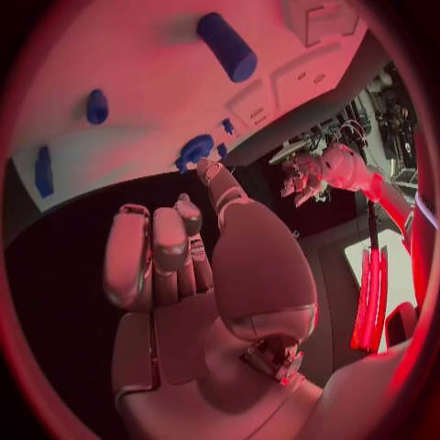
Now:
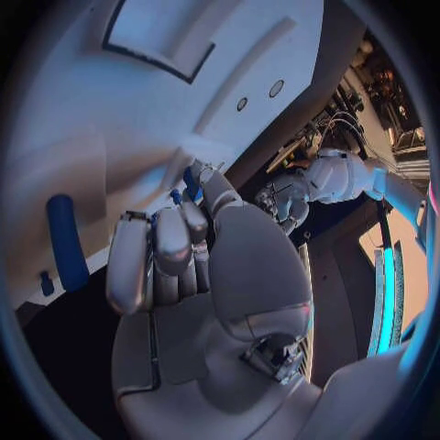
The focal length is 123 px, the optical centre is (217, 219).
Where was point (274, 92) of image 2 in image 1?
[315, 79]
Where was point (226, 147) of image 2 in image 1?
[274, 103]
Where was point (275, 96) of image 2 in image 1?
[314, 83]
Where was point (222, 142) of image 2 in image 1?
[276, 96]
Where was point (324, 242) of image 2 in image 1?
[312, 245]
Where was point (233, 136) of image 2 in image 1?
[282, 96]
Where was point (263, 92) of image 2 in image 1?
[311, 75]
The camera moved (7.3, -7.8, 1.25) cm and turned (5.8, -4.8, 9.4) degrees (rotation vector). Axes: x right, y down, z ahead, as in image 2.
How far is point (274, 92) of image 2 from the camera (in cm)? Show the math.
Match in image 1: (315, 79)
Lens distortion: too large to triangulate
Depth ≈ 10.3 cm
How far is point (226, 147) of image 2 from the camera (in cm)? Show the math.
Match in image 1: (274, 103)
Lens distortion: too large to triangulate
Depth ≈ 15.7 cm
